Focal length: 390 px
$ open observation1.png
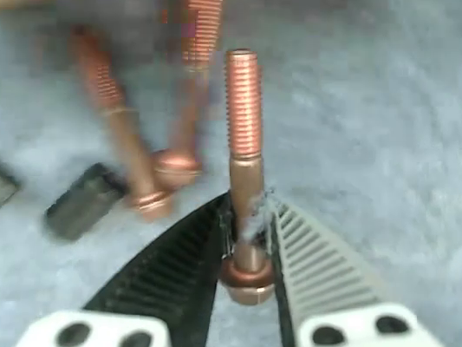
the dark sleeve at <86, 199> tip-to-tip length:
35 mm.
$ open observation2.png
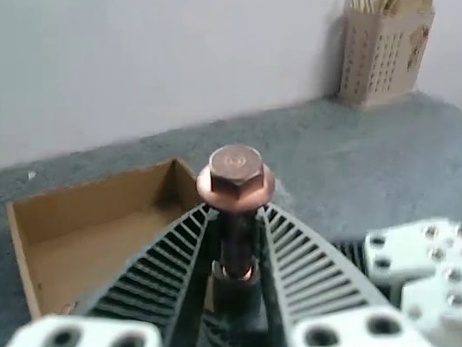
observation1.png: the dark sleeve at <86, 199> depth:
151 mm.
